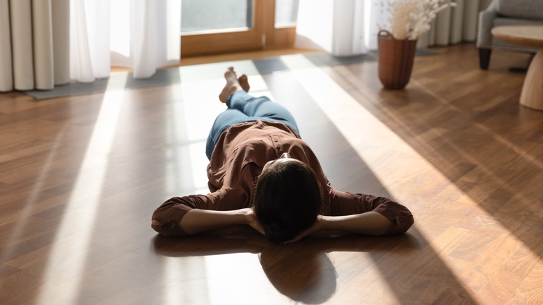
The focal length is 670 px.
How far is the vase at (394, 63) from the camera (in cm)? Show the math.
Edge pixels: (387, 30), (387, 89)
Physical span ≈ 33.6 cm
Span in the image = 89 - 30 = 59 px
Depth = focal length · physical span / span in the image = 670 · 33.6 / 59 = 381.6 cm
